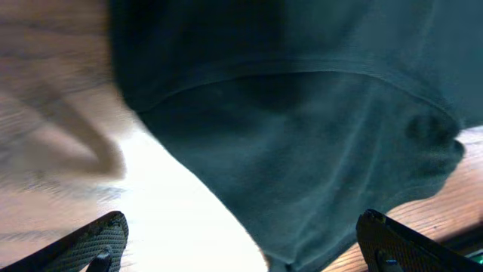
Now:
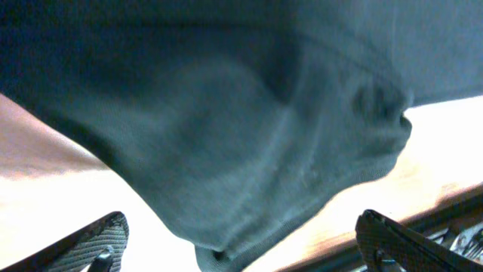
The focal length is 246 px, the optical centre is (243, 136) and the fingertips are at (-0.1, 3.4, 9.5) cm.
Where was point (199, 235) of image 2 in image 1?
[279, 250]
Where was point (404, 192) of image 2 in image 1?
[450, 209]
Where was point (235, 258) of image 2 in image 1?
[300, 270]
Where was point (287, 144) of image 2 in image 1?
[348, 167]
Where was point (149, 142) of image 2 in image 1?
[242, 171]
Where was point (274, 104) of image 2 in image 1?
[343, 134]
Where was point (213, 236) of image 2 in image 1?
[288, 250]
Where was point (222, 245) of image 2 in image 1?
[293, 258]
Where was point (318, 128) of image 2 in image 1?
[375, 153]
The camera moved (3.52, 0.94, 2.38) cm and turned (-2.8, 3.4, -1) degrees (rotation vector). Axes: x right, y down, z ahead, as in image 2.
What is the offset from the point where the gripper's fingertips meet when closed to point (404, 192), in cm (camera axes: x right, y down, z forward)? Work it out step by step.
In image 1: (450, 209)
Lens distortion: small
Without the rotation = (450, 209) rotated by (2.8, -3.4, 1) degrees = (423, 196)
Shift in x = 423 - 404 = 19 px
Pixels from centre = 423 - 243 = 180 px
Depth = (focal length * move right - pixels from centre * move ahead) / shift = (246 * 3.52 - 180 * 2.38) / 19 = (865.92 - 428.4) / 19 = 437.52 / 19 = 23.0 cm
Right of the camera: about 15.2 cm
Down from the camera: about 5.3 cm
From the fingertips = (right, down, depth) - fingertips = (15.2, 5.3, 23.0) - (-0.1, 3.4, 9.5) = (15.3, 1.9, 13.5) cm
Is that point where the fingertips would close? no
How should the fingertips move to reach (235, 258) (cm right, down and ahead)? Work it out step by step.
In image 1: (300, 270)
Lens distortion: small
Without the rotation = (300, 270) rotated by (2.8, -3.4, 1) degrees = (281, 254)
Shift in x = 281 - 235 = 46 px
Pixels from centre = 281 - 243 = 38 px
Depth = (focal length * move right - pixels from centre * move ahead) / shift = (246 * 3.52 - 38 * 2.38) / 46 = (865.92 - 90.44) / 46 = 775.48 / 46 = 16.9 cm
Right of the camera = (x - centre x) * depth / focal length = (235 - 243) * 16.9 / 246 = -0.5 cm
Down from the camera = (y - centre y) * depth / focal length = (258 - 136) * 16.9 / 246 = 8.4 cm
From the fingertips = (right, down, depth) - fingertips = (-0.5, 8.4, 16.9) - (-0.1, 3.4, 9.5) = (-0.4, 5.0, 7.4) cm
Is that point where the fingertips would close? no
